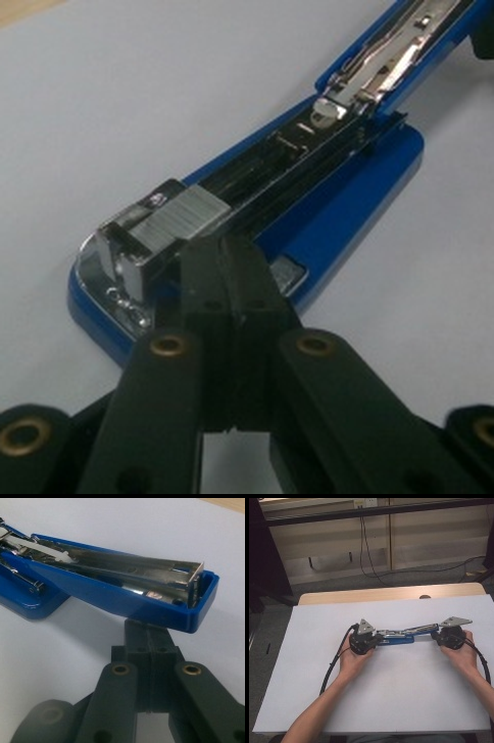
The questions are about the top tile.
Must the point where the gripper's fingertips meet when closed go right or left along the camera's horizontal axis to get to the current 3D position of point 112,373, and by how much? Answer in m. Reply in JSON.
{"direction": "left", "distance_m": 0.027}

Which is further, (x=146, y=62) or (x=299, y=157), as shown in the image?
(x=146, y=62)

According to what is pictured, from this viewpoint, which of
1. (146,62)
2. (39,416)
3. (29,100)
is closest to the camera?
(39,416)

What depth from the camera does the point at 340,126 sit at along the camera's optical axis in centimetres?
14.1

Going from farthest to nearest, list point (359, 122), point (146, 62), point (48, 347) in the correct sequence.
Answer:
point (146, 62), point (359, 122), point (48, 347)

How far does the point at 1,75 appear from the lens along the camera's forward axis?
19.5 cm

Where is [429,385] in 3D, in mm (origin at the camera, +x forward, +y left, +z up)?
(125, -46, -36)

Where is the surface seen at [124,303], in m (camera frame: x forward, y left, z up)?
(0.108, 0.031, -0.014)

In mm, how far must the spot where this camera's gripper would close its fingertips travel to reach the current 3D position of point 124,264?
34

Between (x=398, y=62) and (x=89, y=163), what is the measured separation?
0.114 m

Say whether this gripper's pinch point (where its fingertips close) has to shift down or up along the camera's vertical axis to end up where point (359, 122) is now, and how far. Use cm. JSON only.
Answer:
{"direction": "up", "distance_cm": 4.6}

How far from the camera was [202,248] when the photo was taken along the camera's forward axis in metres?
0.089

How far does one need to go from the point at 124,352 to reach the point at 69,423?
0.054m

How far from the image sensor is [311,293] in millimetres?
132

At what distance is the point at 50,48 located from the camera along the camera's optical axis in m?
0.212

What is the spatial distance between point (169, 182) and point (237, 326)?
5.2 cm

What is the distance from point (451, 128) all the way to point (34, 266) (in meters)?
0.170

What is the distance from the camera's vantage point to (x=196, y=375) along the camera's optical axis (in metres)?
0.063

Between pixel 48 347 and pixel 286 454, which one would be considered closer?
pixel 286 454

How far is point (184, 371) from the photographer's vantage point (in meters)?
0.064

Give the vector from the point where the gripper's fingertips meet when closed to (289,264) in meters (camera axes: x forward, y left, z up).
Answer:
(0.004, -0.020, 0.003)

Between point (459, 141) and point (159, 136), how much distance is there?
0.388 feet

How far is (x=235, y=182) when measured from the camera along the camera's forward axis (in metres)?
0.120

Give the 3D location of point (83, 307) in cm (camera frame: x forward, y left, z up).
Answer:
(11.7, 4.5, -1.7)

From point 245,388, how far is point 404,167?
0.114m

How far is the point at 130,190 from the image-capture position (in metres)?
0.158
